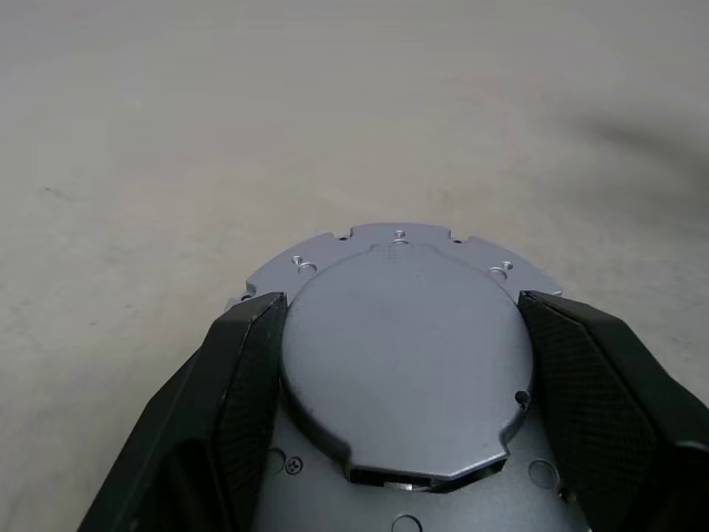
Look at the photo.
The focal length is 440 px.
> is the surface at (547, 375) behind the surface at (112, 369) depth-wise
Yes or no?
no
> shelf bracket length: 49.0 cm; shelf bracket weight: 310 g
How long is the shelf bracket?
49.0 cm
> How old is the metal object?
The photo can't show how old it is.
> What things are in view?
A round grey metal object with notches and screws, two black gripper fingers, and a pale beige surface with a blurry dark patch.
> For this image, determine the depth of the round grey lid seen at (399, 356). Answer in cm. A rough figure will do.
Maybe 8cm.
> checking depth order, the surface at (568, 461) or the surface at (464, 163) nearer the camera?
It looks like the surface at (568, 461) is nearer.
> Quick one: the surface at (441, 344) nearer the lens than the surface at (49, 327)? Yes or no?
yes
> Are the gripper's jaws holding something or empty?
Holding something
